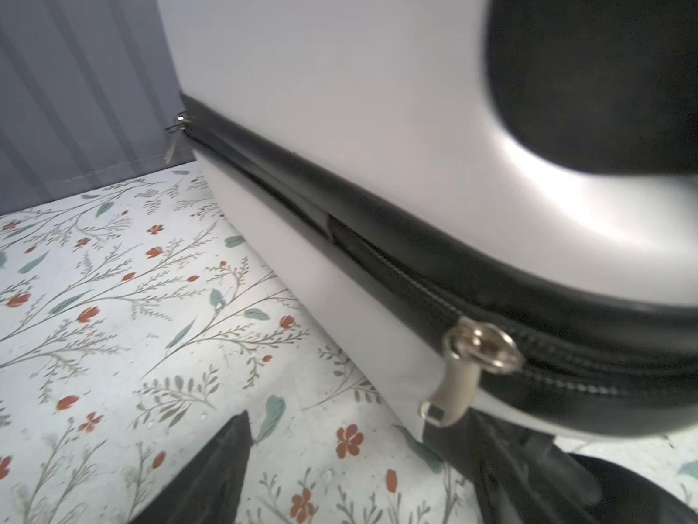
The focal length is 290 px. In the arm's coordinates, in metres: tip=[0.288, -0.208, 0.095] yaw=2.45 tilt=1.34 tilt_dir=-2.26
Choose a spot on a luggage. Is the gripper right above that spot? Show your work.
Luggage: pixel (495, 177)
Going straight down, the gripper lands at: (363, 505)
Gap right in the image ≈ 0.032 m
Gap up in the image ≈ 0.016 m
Image right, in the arm's axes = (cos(yaw), sin(yaw)) = (cos(2.45), sin(2.45)) = (-0.770, 0.638)
Image up, in the arm's axes = (-sin(yaw), cos(yaw)) = (-0.638, -0.770)
Move = gap right * image right + gap up * image up = 0.032 * (-0.770, 0.638) + 0.016 * (-0.638, -0.770) = (-0.035, 0.008) m
Goal = tip + move = (0.288, -0.208) + (-0.035, 0.008) = (0.253, -0.200) m
Length of the move = sqrt((-0.035)^2 + 0.008^2) = 0.036 m
Lined up (within 0.02 m)? 0.036 >= 0.02, so no
